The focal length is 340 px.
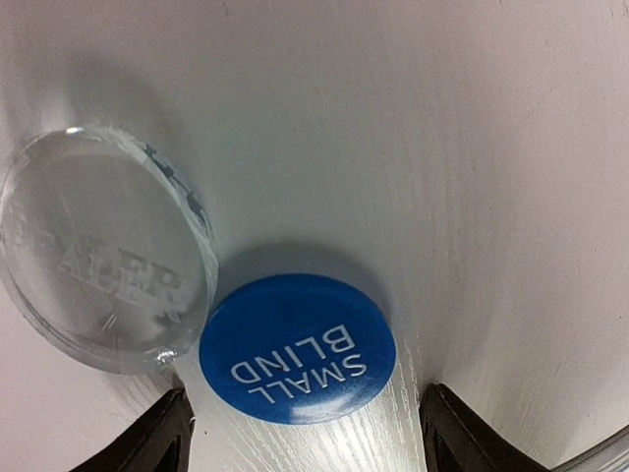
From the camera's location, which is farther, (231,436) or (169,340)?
(231,436)

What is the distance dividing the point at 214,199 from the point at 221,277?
18 millimetres

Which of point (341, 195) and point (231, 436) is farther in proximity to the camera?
point (231, 436)

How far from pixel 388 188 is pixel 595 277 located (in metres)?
0.078

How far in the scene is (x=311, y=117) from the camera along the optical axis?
0.061 metres

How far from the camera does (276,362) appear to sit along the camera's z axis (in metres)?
0.079

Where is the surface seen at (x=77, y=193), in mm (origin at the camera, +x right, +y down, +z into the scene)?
(-51, -10, 63)

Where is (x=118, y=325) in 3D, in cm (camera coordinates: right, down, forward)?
(-5.0, 2.4, 7.8)

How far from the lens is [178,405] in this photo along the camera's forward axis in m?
0.085

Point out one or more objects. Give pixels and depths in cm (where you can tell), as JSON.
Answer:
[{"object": "clear disc", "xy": [99, 247]}, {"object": "blue disc", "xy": [297, 348], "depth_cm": 7.7}]

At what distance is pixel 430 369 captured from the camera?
0.289ft

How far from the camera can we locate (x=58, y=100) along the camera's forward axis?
0.182 ft

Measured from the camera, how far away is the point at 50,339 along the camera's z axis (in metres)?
0.082

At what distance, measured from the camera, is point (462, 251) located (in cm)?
7.3

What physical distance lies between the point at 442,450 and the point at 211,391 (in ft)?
0.227

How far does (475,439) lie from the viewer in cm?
6.1

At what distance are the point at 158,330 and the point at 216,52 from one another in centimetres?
6.5

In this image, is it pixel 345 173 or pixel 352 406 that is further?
pixel 352 406
